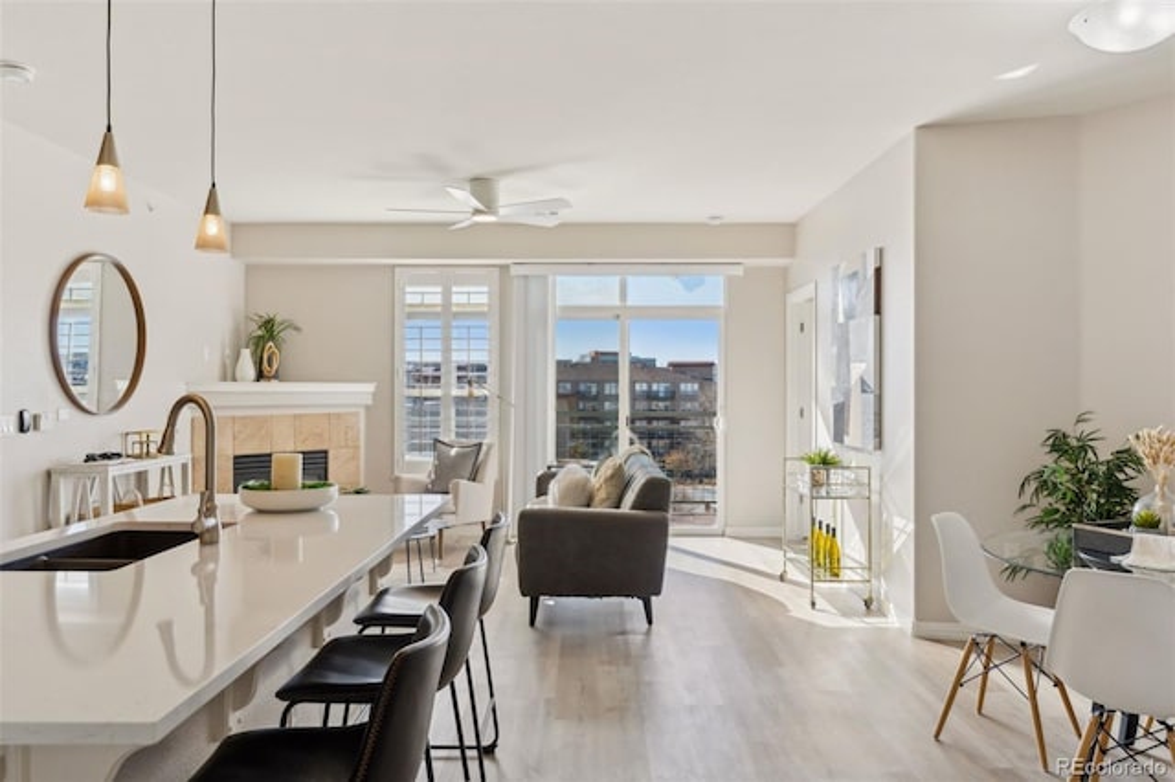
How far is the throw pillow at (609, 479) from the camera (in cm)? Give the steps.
Edge pixels: (612, 456), (606, 508)
Real size ≈ 31.1 cm
Size in the image = √((612 − 606)² + (508 − 456)²) = 52 px
Focal length ≈ 810 px
Distance from the camera = focal length × real size ÷ size in the image = 810 × 31.1 ÷ 52 = 484.4 cm
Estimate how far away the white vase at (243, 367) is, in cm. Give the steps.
Edge pixels: (245, 347), (245, 382)
Real size ≈ 29.3 cm
Size in the image = 382 − 347 = 35 px
Distance from the camera = focal length × real size ÷ size in the image = 810 × 29.3 ÷ 35 = 678.1 cm
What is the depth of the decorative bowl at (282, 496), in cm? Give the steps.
Edge pixels: (239, 498), (337, 498)
Real size ≈ 31.4 cm
Size in the image = 337 − 239 = 98 px
Distance from the camera = focal length × real size ÷ size in the image = 810 × 31.4 ÷ 98 = 259.5 cm
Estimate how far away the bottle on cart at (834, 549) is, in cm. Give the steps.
Edge pixels: (832, 526), (835, 578)
Real size ≈ 33.5 cm
Size in the image = √((835 − 832)² + (578 − 526)²) = 52 px
Distance from the camera = focal length × real size ÷ size in the image = 810 × 33.5 ÷ 52 = 521.8 cm
